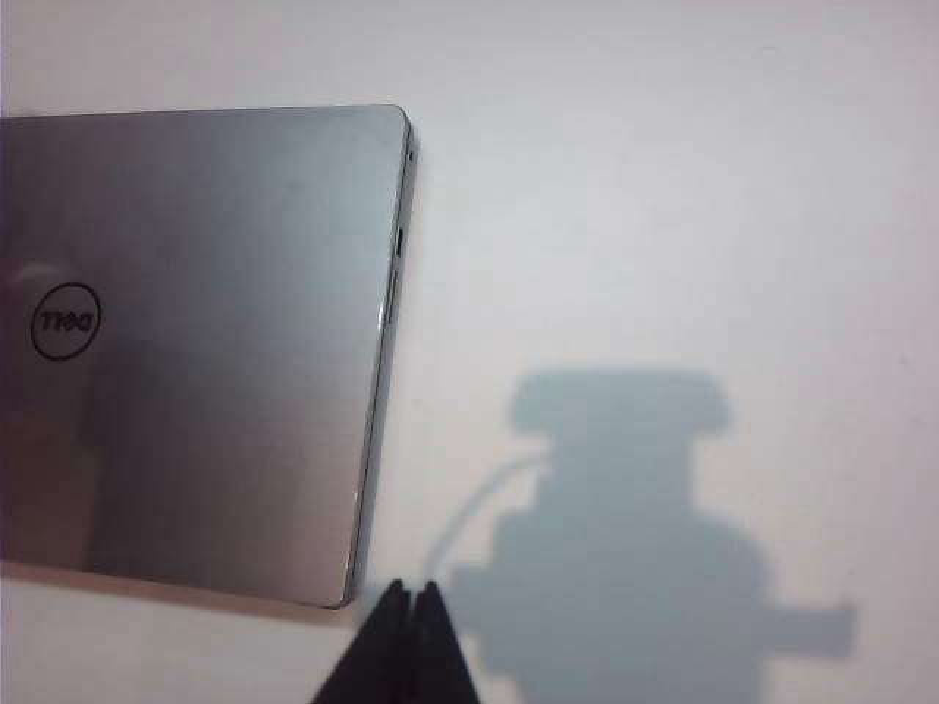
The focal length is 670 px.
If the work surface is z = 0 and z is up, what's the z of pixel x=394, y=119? approx. 0.021 m
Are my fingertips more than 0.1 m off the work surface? yes
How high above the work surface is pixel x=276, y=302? approx. 0.020 m
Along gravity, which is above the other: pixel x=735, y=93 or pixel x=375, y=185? pixel x=375, y=185
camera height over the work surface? approx. 0.289 m
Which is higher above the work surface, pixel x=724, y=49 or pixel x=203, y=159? pixel x=203, y=159
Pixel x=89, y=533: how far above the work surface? approx. 0.019 m
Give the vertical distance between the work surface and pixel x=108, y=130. approx. 0.022 m
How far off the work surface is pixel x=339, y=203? approx. 0.021 m
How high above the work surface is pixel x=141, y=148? approx. 0.022 m
